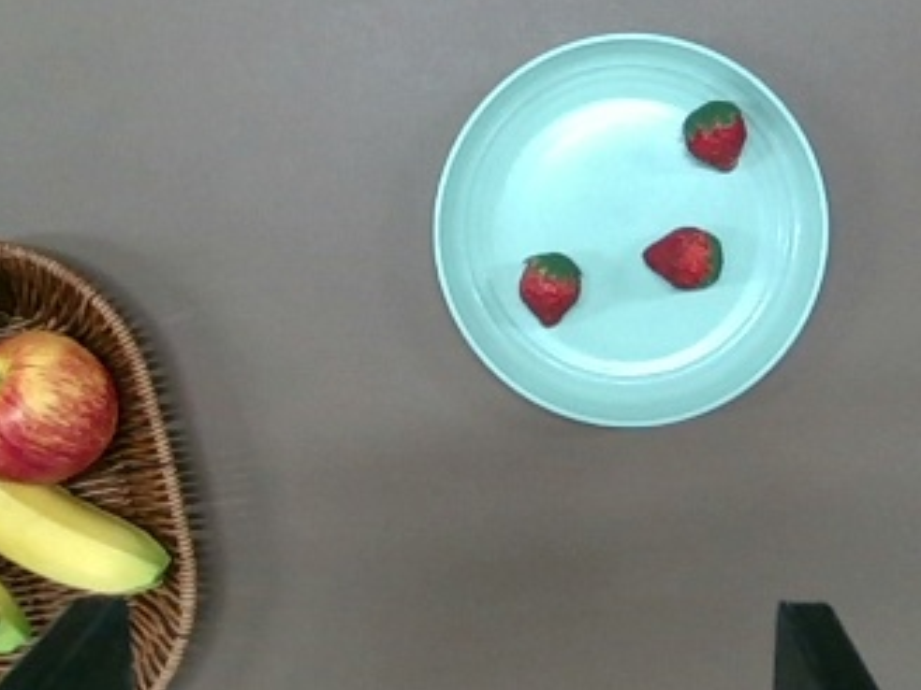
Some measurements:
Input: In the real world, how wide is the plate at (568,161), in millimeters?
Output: 196mm.
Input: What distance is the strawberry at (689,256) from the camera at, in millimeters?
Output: 537mm.
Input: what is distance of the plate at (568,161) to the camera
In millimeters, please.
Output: 565mm.
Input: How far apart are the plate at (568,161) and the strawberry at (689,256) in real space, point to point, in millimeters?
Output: 81mm.
